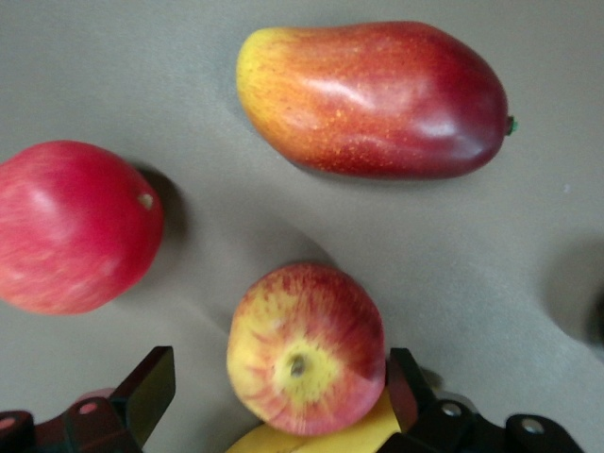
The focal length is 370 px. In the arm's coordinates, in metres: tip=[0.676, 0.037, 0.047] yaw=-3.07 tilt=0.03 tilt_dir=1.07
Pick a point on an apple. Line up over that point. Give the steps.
Apple: pixel (304, 348)
Where the gripper would land: (282, 368)
Gap right in the picture ≈ 0.010 m
Gap up in the picture ≈ 0.016 m
Picture right, in the arm's axes = (cos(yaw), sin(yaw)) = (cos(-3.07), sin(-3.07)) = (-0.997, -0.072)
Picture up, in the arm's axes = (-sin(yaw), cos(yaw)) = (0.072, -0.997)
Move = gap right × picture right + gap up × picture up = 0.010 × (-0.997, -0.072) + 0.016 × (0.072, -0.997) = (-0.009, -0.017) m
Target = tip + move = (0.676, 0.037) + (-0.009, -0.017) = (0.667, 0.020) m
Length of the move = √((-0.009)² + (-0.017)²) = 0.019 m
Already lined up (within 0.02 m)? 0.019 < 0.02, so yes
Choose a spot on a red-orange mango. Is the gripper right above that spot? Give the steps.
Red-orange mango: pixel (373, 98)
Where the gripper would land: (282, 368)
Gap right in the picture ≈ 0.039 m
Gap up in the picture ≈ 0.114 m
Picture right, in the arm's axes = (cos(yaw), sin(yaw)) = (cos(-3.07), sin(-3.07)) = (-0.997, -0.072)
Picture up, in the arm's axes = (-sin(yaw), cos(yaw)) = (0.072, -0.997)
Move = gap right × picture right + gap up × picture up = 0.039 × (-0.997, -0.072) + 0.114 × (0.072, -0.997) = (-0.031, -0.116) m
Target = tip + move = (0.676, 0.037) + (-0.031, -0.116) = (0.645, -0.079) m
Length of the move = √((-0.031)² + (-0.116)²) = 0.120 m
Lined up (within 0.02 m)? 0.120 ≥ 0.02, so no
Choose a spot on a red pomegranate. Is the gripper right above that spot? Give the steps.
Red pomegranate: pixel (72, 227)
Where the gripper would land: (282, 368)
Gap right in the picture ≈ -0.077 m
Gap up in the picture ≈ 0.067 m
Picture right, in the arm's axes = (cos(yaw), sin(yaw)) = (cos(-3.07), sin(-3.07)) = (-0.997, -0.072)
Picture up, in the arm's axes = (-sin(yaw), cos(yaw)) = (0.072, -0.997)
Move = gap right × picture right + gap up × picture up = -0.077 × (-0.997, -0.072) + 0.067 × (0.072, -0.997) = (0.082, -0.061) m
Target = tip + move = (0.676, 0.037) + (0.082, -0.061) = (0.758, -0.024) m
Length of the move = √(0.082² + (-0.061)²) = 0.102 m
Lined up (within 0.02 m)? 0.102 ≥ 0.02, so no
